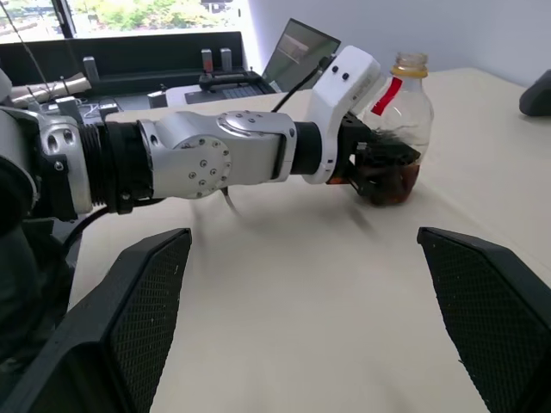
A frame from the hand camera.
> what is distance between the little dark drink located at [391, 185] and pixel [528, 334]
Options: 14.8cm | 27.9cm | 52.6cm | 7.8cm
27.9cm
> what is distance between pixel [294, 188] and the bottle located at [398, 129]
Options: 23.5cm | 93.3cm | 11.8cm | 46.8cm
11.8cm
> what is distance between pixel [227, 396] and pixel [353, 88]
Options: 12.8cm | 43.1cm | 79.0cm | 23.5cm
23.5cm
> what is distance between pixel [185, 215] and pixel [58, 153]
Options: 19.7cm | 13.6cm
13.6cm
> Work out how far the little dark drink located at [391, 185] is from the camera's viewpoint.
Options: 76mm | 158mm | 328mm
328mm
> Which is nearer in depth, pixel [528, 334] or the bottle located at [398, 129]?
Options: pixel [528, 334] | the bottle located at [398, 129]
pixel [528, 334]
